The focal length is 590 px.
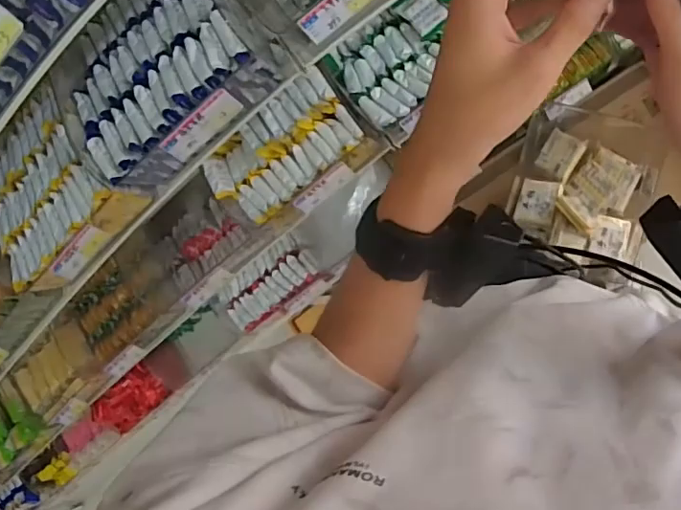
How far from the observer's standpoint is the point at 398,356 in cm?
41.1

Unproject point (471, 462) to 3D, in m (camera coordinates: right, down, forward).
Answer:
(0.061, 0.105, 0.278)

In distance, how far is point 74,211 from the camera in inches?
27.67

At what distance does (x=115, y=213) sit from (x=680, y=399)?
2.177 feet

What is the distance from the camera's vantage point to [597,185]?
3.235 ft

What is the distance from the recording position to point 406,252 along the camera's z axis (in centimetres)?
33.7

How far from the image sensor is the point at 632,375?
38.2cm

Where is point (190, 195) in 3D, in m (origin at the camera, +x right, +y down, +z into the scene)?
(-0.304, -0.113, 1.155)

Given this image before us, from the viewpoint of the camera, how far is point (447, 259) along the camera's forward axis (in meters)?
0.35

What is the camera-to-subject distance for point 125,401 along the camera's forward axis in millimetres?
1331

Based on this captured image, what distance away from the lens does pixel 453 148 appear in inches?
12.03

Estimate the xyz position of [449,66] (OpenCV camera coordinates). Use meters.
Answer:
(0.055, -0.099, 0.293)

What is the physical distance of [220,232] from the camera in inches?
48.85
